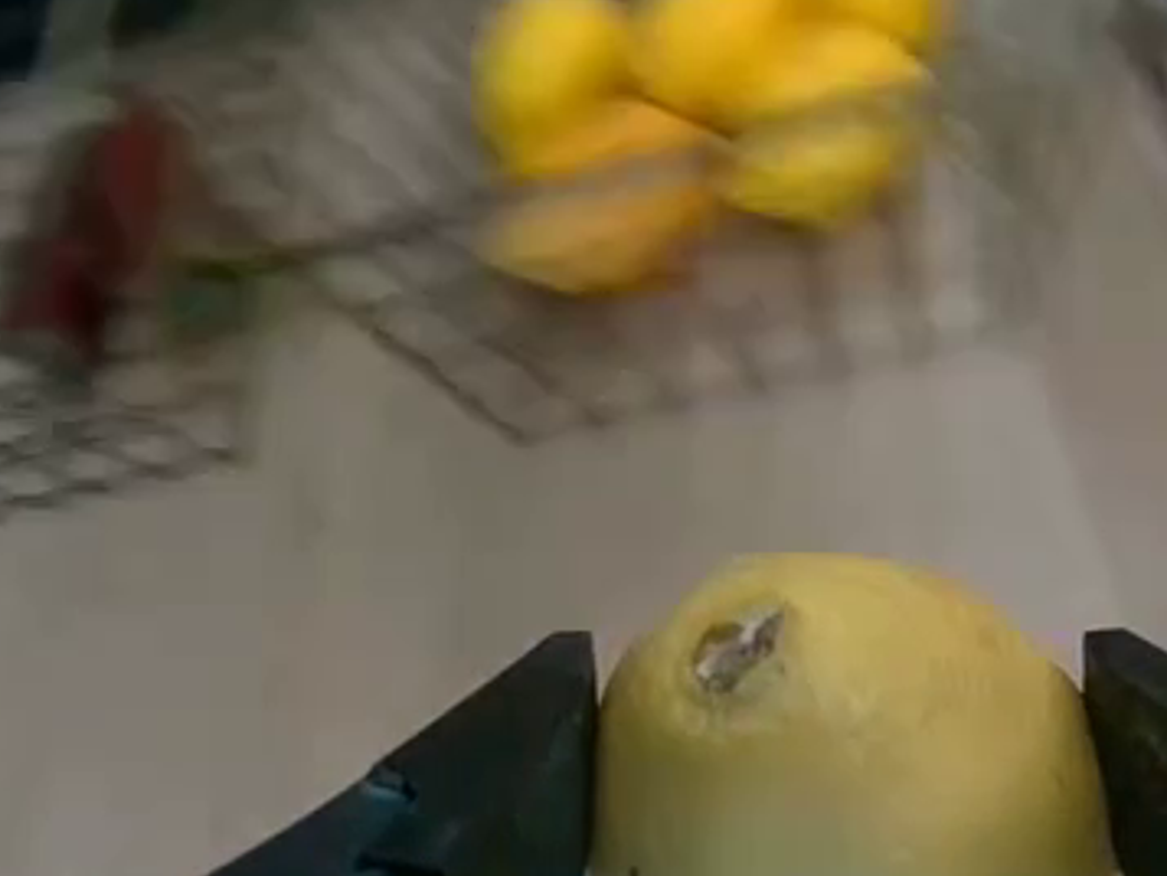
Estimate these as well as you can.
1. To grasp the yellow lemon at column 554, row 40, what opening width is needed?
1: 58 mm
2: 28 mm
1
